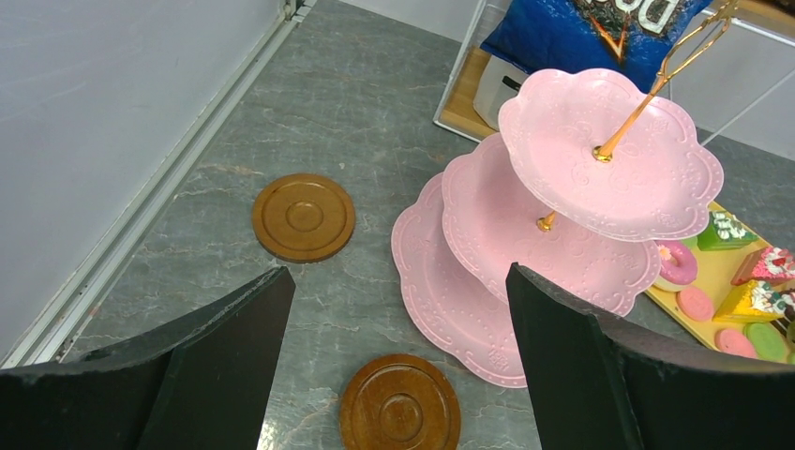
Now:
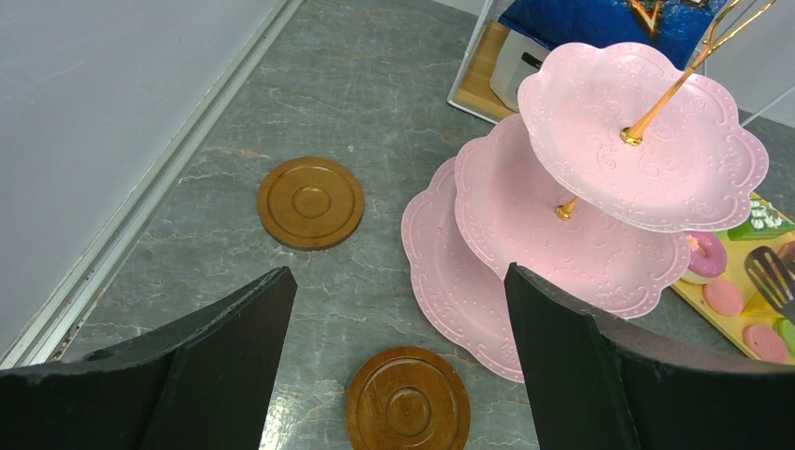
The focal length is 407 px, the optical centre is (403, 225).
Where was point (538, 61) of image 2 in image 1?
[517, 84]
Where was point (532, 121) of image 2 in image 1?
[511, 141]
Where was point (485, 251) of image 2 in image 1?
[471, 262]
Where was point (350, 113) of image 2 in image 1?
[340, 132]
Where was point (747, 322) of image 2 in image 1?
[718, 326]
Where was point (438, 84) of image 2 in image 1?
[424, 106]
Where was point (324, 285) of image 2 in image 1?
[318, 296]
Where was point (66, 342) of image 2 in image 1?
[60, 355]
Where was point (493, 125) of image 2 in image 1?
[477, 143]
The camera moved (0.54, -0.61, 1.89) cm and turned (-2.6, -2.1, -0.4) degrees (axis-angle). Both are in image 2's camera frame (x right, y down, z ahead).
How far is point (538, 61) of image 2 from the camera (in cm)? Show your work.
Same point in image 1: (517, 84)
Lens distortion: small
With the camera's turn undone = (517, 84) rotated by (2.6, 2.1, 0.4) degrees = (536, 62)
Disparity in x = 536 - 538 = -2 px, too small to triangulate
Depth ~ 46.3 cm
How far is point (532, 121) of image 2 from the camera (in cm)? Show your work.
Same point in image 1: (511, 141)
Lens distortion: small
With the camera's turn undone = (511, 141) rotated by (2.6, 2.1, 0.4) degrees = (529, 121)
Disparity in x = 529 - 532 = -3 px, too small to triangulate
Depth ~ 25.5 cm
